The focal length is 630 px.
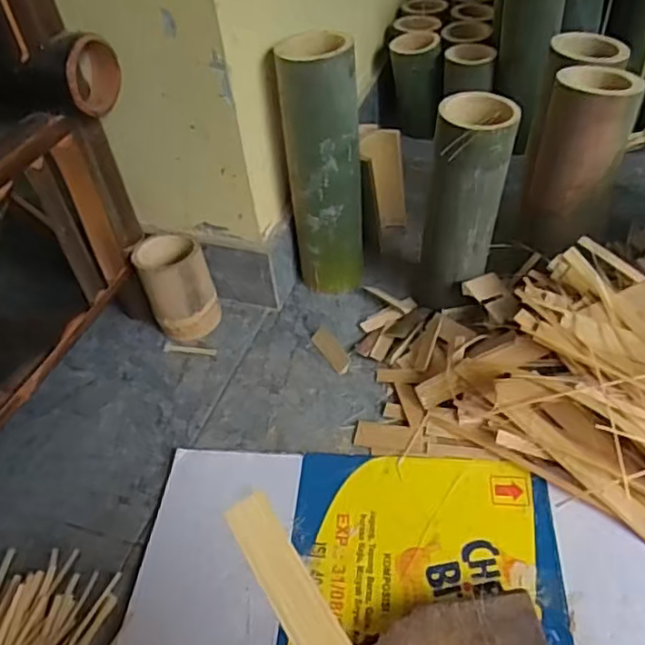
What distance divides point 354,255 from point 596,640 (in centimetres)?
54.3

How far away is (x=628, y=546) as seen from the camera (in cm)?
59.2

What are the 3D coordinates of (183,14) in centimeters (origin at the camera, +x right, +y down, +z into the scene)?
(-14.0, -31.1, 63.7)

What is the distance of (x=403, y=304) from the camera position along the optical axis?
2.839 ft

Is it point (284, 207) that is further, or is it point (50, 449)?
point (284, 207)

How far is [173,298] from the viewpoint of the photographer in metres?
0.80

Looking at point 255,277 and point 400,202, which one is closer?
point 255,277

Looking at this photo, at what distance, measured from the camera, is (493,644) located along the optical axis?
520 mm

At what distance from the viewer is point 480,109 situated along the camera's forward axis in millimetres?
663

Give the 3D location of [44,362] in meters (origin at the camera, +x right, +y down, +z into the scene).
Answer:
(-0.306, 0.045, 0.697)

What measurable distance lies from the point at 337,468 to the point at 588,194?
0.43 meters

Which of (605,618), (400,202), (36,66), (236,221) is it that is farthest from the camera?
(400,202)

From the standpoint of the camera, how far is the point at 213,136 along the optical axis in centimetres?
73.4

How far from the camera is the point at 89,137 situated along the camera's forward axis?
0.71 m

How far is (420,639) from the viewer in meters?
0.53

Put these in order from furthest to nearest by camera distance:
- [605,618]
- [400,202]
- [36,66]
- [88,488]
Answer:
1. [400,202]
2. [88,488]
3. [36,66]
4. [605,618]

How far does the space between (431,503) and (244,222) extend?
16.21 inches

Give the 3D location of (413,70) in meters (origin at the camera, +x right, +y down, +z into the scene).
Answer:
(0.163, -0.449, 1.126)

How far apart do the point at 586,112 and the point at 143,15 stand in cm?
48.1

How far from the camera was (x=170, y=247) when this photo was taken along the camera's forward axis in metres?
0.81

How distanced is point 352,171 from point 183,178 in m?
0.21

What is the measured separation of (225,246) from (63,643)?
1.610ft

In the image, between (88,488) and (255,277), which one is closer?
(88,488)
